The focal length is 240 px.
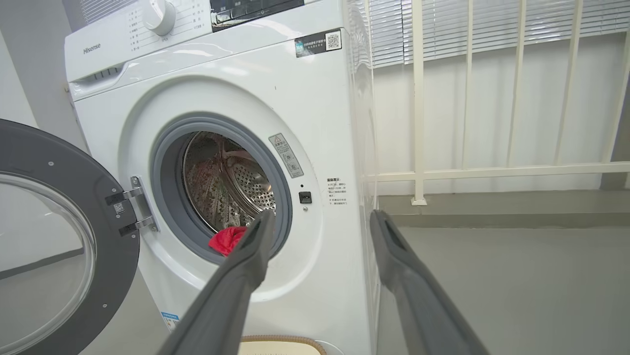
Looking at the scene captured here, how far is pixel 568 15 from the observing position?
871 mm

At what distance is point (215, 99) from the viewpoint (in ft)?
1.376

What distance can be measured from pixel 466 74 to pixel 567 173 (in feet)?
2.104

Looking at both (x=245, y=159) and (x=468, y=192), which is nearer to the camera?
(x=245, y=159)

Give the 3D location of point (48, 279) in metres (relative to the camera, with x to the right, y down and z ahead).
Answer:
(-0.478, 0.188, 0.406)

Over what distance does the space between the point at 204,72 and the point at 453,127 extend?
1102mm

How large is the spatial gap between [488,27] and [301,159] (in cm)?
109.1

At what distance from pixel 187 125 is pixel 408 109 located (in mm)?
963

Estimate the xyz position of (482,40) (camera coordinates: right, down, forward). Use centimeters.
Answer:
(70.7, -56.8, 98.5)

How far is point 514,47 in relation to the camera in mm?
964

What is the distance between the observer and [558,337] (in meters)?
0.537

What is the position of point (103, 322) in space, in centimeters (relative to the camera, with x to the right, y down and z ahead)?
(-42.9, 29.8, 46.7)

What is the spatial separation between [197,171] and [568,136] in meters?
1.496

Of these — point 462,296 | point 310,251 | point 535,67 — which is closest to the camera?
point 310,251

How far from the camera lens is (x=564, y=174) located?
105.2 cm

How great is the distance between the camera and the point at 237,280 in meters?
0.071

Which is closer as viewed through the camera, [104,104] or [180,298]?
[104,104]

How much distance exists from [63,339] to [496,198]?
1.510 m

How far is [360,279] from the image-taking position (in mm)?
437

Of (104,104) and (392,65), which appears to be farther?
(392,65)

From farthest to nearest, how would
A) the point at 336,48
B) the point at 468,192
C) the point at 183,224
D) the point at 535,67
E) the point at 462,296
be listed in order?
the point at 468,192 > the point at 535,67 > the point at 462,296 > the point at 183,224 > the point at 336,48

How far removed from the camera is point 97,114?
0.496 m

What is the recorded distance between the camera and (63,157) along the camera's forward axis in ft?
1.387
